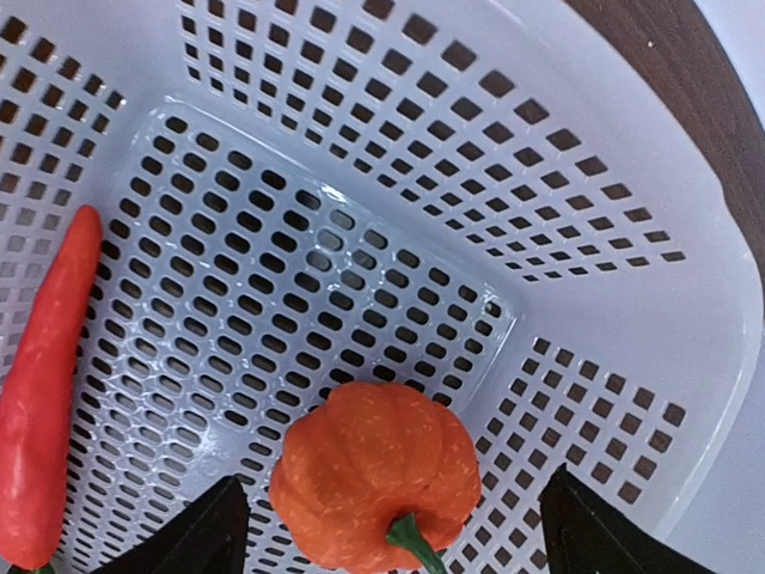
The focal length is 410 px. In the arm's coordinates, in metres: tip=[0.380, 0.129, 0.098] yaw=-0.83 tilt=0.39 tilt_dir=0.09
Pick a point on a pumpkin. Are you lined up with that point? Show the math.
Pumpkin: pixel (375, 471)
Going straight down, the gripper lands at: (373, 452)
Gap right in the image ≈ 0.000 m
Gap up in the image ≈ -0.007 m
Image right, in the arm's axes = (cos(yaw), sin(yaw)) = (cos(-0.83), sin(-0.83)) = (0.675, -0.738)
Image up, in the arm's axes = (-sin(yaw), cos(yaw)) = (0.738, 0.675)
Move = gap right × image right + gap up × image up = 0.000 × (0.675, -0.738) + (-0.007) × (0.738, 0.675) = (-0.005, -0.005) m
Goal = tip + move = (0.380, 0.129) + (-0.005, -0.005) = (0.375, 0.124) m
Distance to move = √((-0.005)² + (-0.005)²) = 0.007 m
Lined up (within 0.02 m)? 0.007 < 0.02, so yes
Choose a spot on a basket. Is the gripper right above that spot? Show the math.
Basket: pixel (439, 197)
Going straight down, the gripper lands at: (373, 452)
Gap right in the image ≈ 0.031 m
Gap up in the image ≈ 0.079 m
Image right, in the arm's axes = (cos(yaw), sin(yaw)) = (cos(-0.83), sin(-0.83)) = (0.675, -0.738)
Image up, in the arm's axes = (-sin(yaw), cos(yaw)) = (0.738, 0.675)
Move = gap right × image right + gap up × image up = 0.031 × (0.675, -0.738) + 0.079 × (0.738, 0.675) = (0.079, 0.030) m
Goal = tip + move = (0.380, 0.129) + (0.079, 0.030) = (0.459, 0.159) m
Distance to move = √(0.079² + 0.030²) = 0.085 m
Lined up (within 0.02 m)? 0.085 ≥ 0.02, so no
